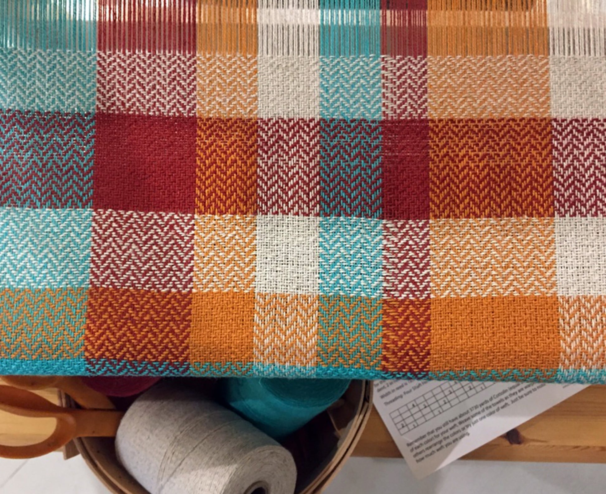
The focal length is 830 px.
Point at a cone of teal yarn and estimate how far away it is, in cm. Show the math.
Location: (281, 401)
Opposite edges: (228, 403), (342, 394)
Size in pixels = sqrt((342 - 228)^2 + (403 - 394)^2) = 114 px
Real size: about 10.1 cm
Depth = focal length * real size / size in pixels = 830 * 10.1 / 114 = 73.5 cm
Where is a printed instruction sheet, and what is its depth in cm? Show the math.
Location: (457, 415)
Opposite edges: (388, 426), (584, 386)
Size in pixels = sqrt((584 - 388)^2 + (426 - 386)^2) = 200 px
Real size: about 19.7 cm
Depth = focal length * real size / size in pixels = 830 * 19.7 / 200 = 81.8 cm
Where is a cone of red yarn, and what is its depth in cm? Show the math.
Location: (120, 385)
Opposite edges: (85, 383), (159, 379)
Size in pixels = sqrt((159 - 85)^2 + (383 - 379)^2) = 74 px
Real size: about 6.8 cm
Depth = focal length * real size / size in pixels = 830 * 6.8 / 74 = 76.3 cm
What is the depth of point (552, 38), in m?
0.62
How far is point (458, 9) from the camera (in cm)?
62.3
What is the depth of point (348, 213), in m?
0.62
